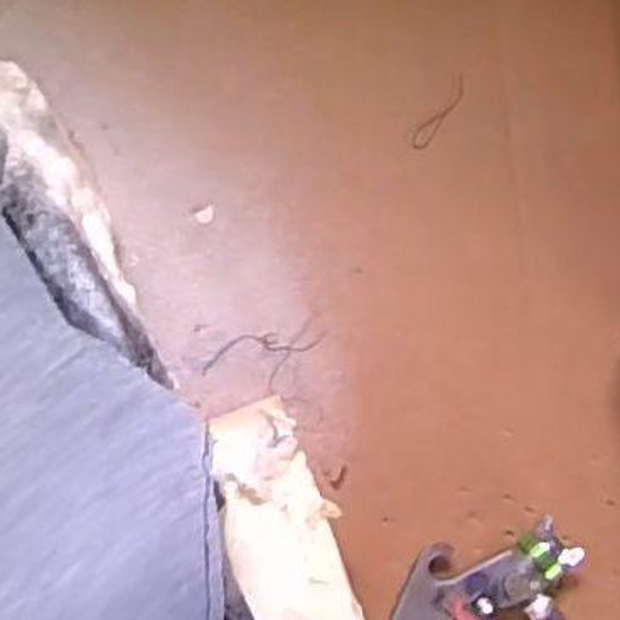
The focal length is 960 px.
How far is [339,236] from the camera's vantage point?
0.56m

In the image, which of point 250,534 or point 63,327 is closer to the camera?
point 63,327

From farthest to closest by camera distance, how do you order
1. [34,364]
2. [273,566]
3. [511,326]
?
[511,326], [273,566], [34,364]

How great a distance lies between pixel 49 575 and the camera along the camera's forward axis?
39.3 centimetres

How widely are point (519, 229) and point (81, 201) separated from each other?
0.24 meters

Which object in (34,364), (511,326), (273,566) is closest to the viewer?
(34,364)

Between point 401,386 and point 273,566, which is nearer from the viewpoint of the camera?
point 273,566

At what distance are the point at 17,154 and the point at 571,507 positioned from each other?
352mm

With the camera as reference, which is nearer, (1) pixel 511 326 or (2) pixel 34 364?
(2) pixel 34 364

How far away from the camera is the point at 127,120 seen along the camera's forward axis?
0.57 m

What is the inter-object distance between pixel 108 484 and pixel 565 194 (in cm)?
31.0

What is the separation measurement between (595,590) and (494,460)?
0.311ft

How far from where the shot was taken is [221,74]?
569mm

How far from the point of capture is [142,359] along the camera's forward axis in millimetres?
455

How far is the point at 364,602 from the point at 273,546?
0.268 ft

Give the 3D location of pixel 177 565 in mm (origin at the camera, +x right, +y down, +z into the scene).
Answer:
(-53, 103, 385)

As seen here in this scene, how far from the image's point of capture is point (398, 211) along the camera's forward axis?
0.56 meters

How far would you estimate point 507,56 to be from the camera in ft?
1.85

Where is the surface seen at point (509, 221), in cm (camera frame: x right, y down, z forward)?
(11.6, -5.1, 55.5)

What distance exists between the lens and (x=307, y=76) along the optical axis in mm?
568

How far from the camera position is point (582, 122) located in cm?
55.9

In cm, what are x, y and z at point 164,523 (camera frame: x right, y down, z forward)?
(-5.9, 8.7, 39.1)

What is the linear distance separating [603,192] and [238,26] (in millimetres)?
234
